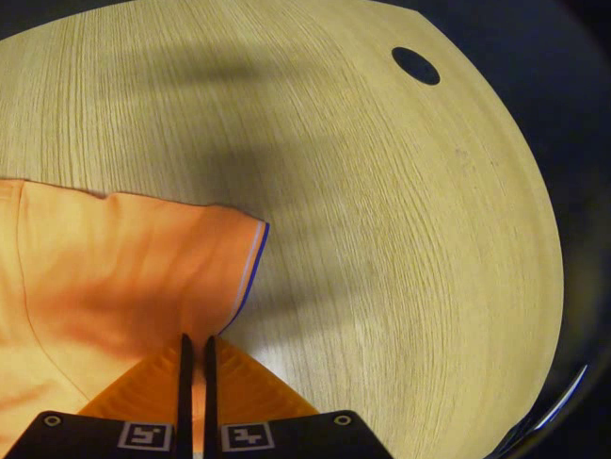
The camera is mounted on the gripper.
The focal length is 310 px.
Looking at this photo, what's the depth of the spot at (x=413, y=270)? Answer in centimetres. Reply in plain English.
From where the picture was taken, the spot at (x=413, y=270) is about 18.7 centimetres away.
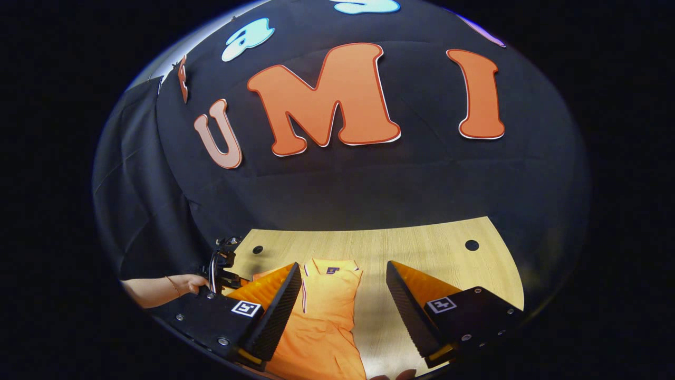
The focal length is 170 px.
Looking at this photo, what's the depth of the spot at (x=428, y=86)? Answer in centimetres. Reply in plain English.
From where the picture was taken, the spot at (x=428, y=86) is about 25.8 centimetres away.
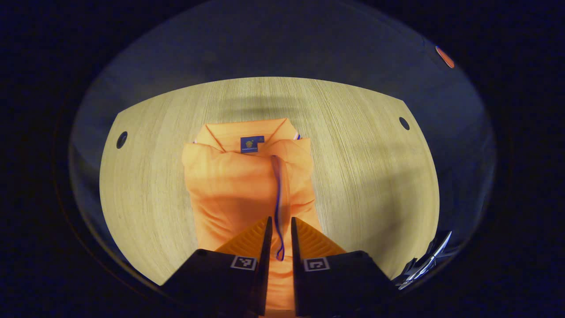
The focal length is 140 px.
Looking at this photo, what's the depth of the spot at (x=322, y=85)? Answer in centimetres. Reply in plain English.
From where the picture was taken, the spot at (x=322, y=85) is about 29.6 centimetres away.
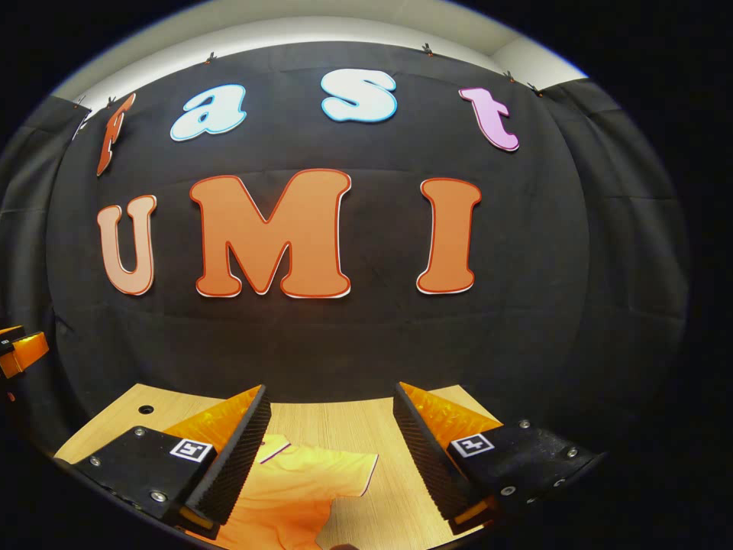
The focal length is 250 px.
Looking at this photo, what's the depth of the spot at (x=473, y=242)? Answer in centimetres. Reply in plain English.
From where the picture was taken, the spot at (x=473, y=242) is about 55.9 centimetres away.
